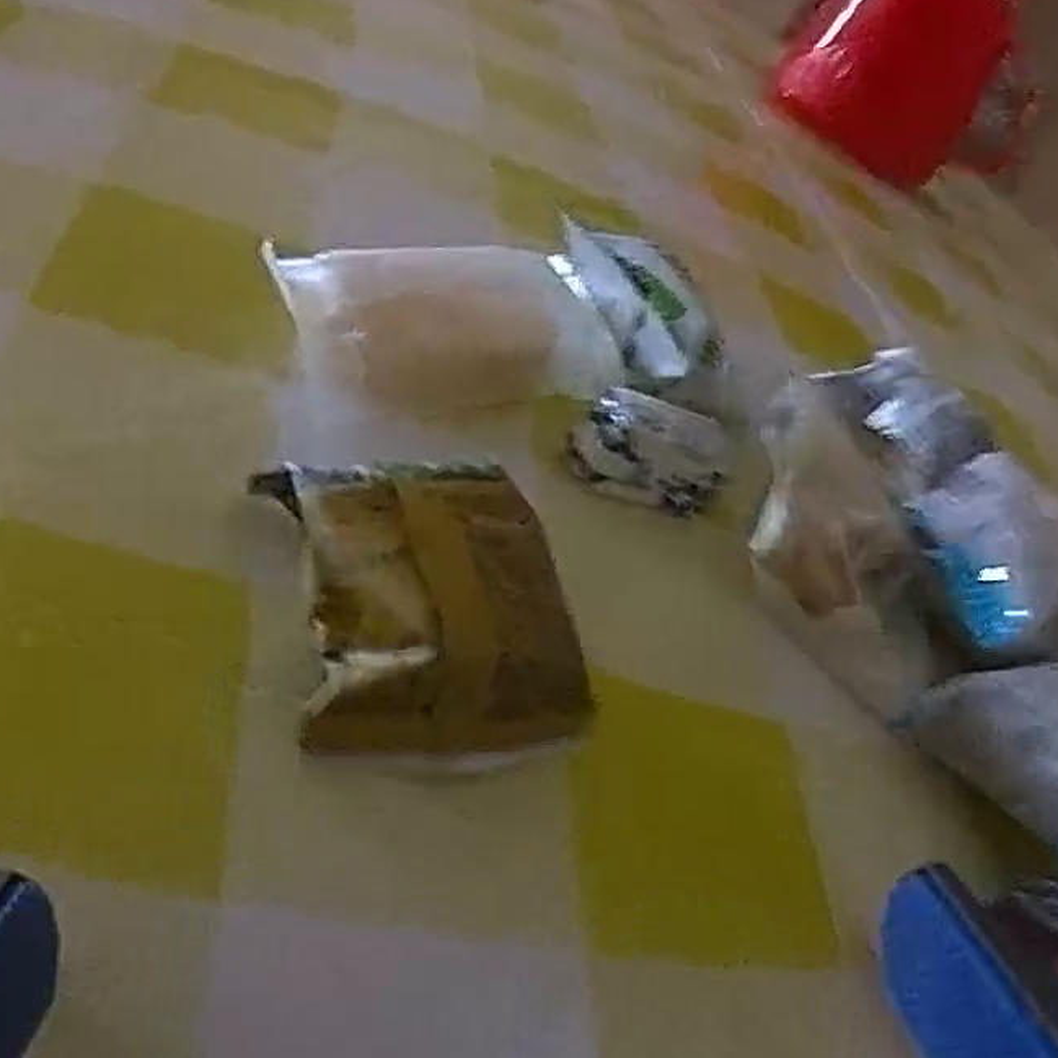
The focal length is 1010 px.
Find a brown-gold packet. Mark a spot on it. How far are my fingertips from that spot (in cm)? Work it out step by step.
Where the fingertips would meet: at (471, 863), depth ≈ 13.1 cm
Brown-gold packet: at (434, 608), depth ≈ 15.3 cm
Ahead = object depth − fingertip depth = 15.3 − 13.1 = 2.2 cm
Right of the fingertips ≈ -0.6 cm
Down from the fingertips ≈ -3.4 cm
Total distance = √(ahead² + right² + down²) = √(2.2² + (-0.6)² + (-3.4)²) = 4.1 cm
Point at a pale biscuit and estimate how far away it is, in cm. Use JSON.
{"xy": [429, 328], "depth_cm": 21.3}
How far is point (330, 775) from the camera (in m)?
0.150
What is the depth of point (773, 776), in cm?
19.3
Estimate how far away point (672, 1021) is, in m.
0.148
